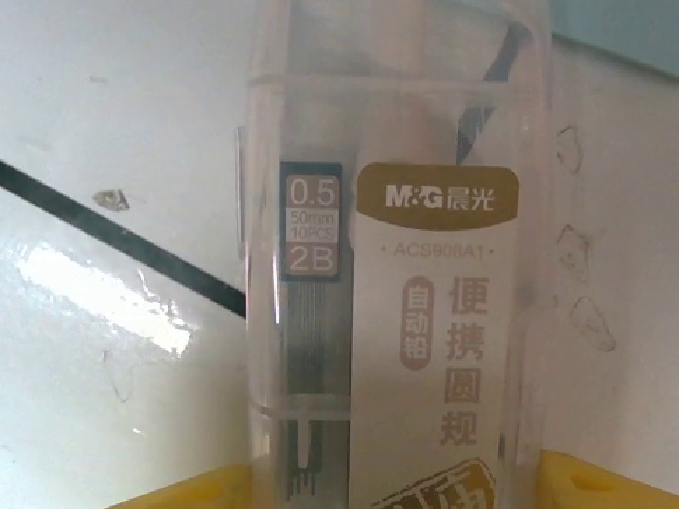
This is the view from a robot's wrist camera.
What's the straight distance from the pale blue flat sheet at (644, 6) over to point (140, 288)? Roughly is fine. Reply in plain English. I get 4 in.
Distance of the pale blue flat sheet at (644, 6) from the lens? Roughly is fine. Reply in plain English. Close to 3 in.
Now determine: point (493, 109) or point (65, 480), which is farther from the camera? Reply in plain English. Looks like point (65, 480).
Between point (17, 32) and point (493, 109), what's the distance? Roughly is fine. Reply in plain English. The distance is about 3 in.
